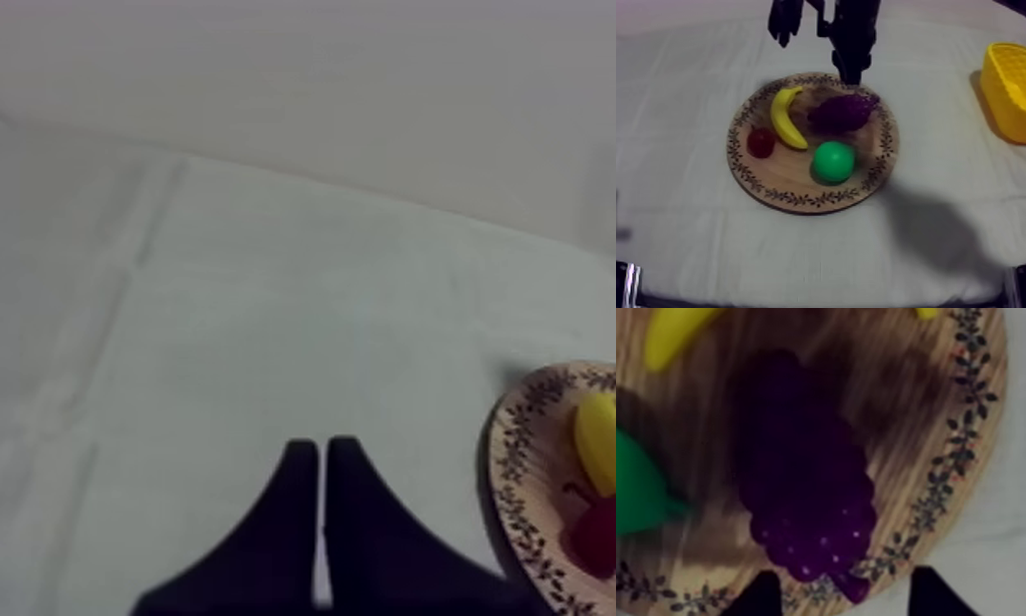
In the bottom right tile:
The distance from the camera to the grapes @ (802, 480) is 7.8 inches.
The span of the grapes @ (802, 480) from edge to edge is 2.4 inches.
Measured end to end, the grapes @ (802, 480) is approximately 4.4 inches.
